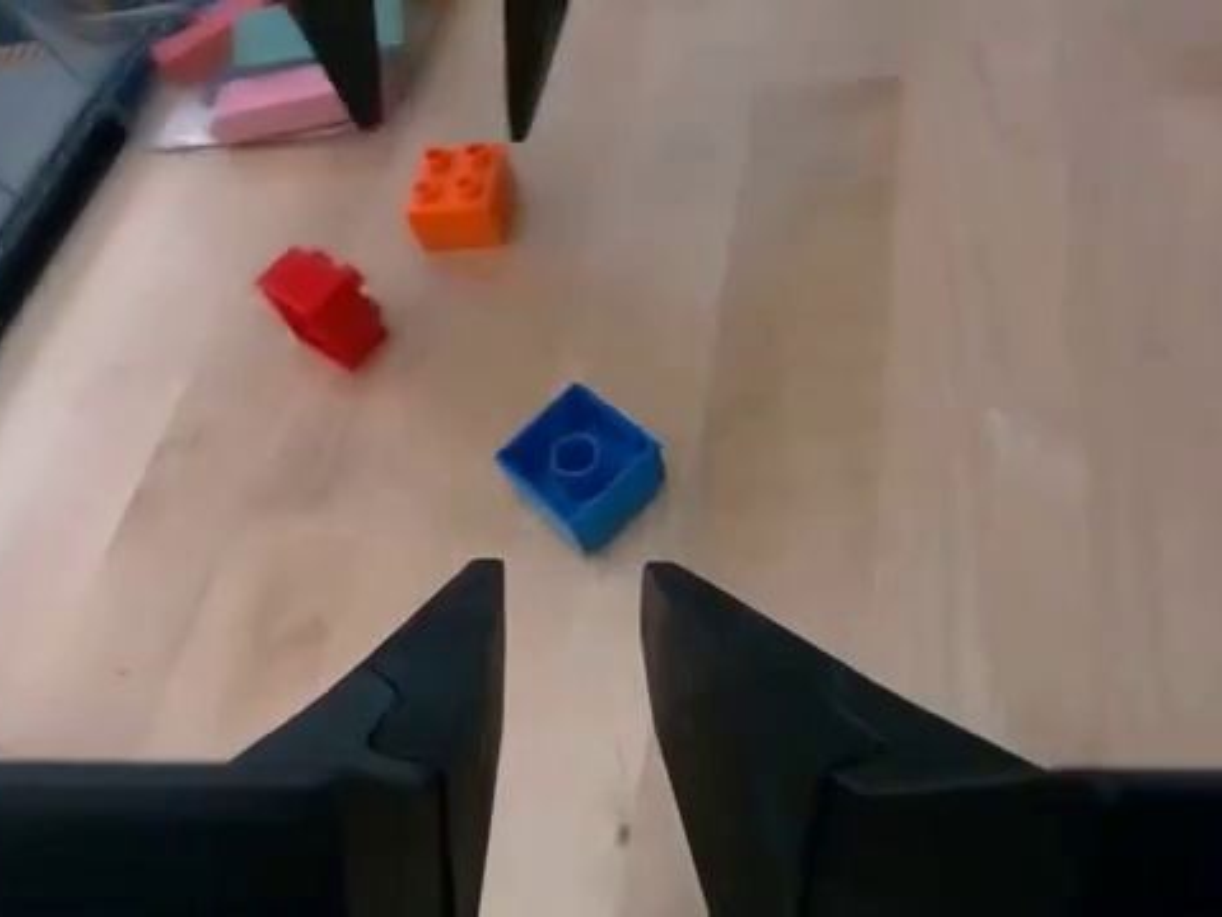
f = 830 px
If the image is turned a quarter turn counterclockwise, does the red block at (306, 284) end up higher or lower than the small blue cube at (584, 469)?
Lower.
If this photo were printed on clear film and viewed from the back, would the small blue cube at (584, 469) be on the left or right of the red block at (306, 284)?
Left.
